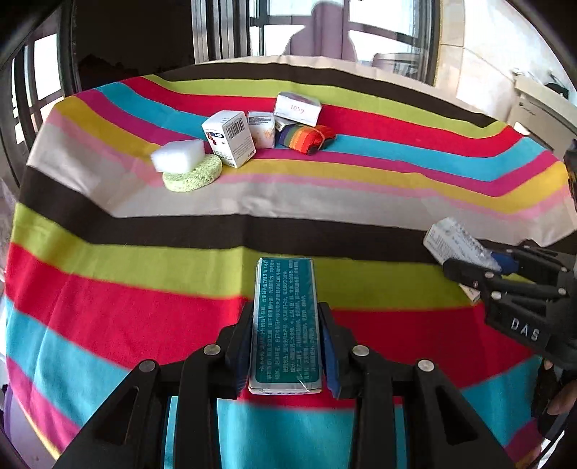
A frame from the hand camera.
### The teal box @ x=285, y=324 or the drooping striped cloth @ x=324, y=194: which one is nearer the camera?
teal box

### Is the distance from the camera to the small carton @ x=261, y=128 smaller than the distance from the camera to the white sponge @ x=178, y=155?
no

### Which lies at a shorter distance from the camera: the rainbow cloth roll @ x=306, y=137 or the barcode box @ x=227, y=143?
barcode box

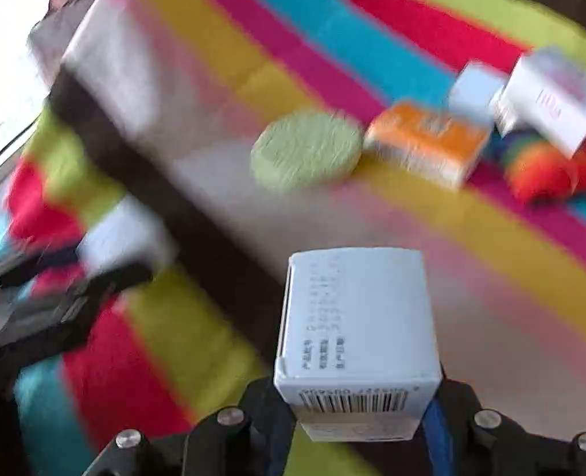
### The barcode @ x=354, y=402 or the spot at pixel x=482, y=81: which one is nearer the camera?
barcode @ x=354, y=402

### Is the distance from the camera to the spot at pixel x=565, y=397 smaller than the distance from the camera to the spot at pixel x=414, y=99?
yes

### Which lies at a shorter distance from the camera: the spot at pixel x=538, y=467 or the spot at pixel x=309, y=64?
spot at pixel x=538, y=467

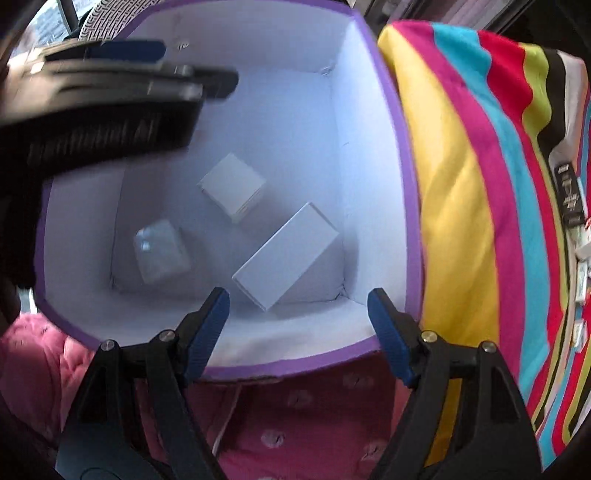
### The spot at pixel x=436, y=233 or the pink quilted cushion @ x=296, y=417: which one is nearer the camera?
spot at pixel x=436, y=233

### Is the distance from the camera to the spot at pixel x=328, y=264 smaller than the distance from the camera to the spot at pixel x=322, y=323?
no

